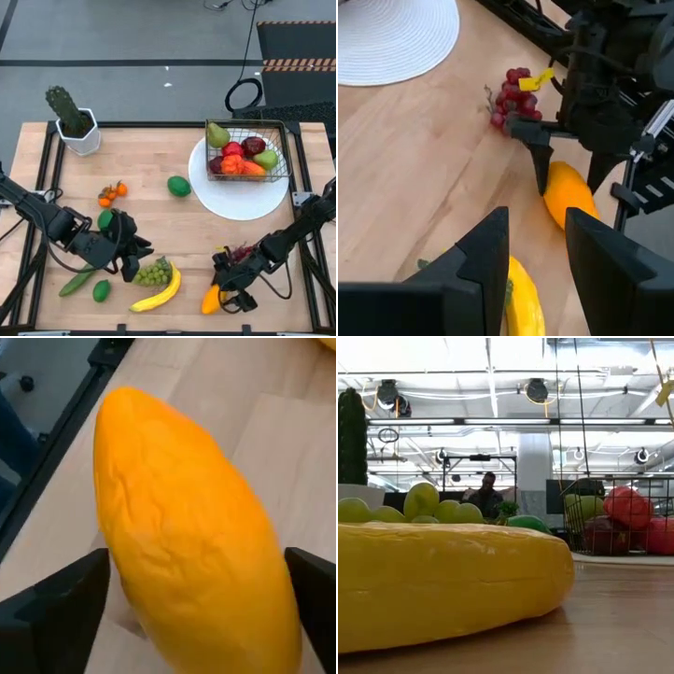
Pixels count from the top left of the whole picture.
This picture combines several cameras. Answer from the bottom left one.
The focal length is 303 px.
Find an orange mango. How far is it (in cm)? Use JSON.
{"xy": [188, 539], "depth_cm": 7.7}
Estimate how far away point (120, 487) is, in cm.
9.2
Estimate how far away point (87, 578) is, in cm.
8.3
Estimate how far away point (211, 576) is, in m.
0.074
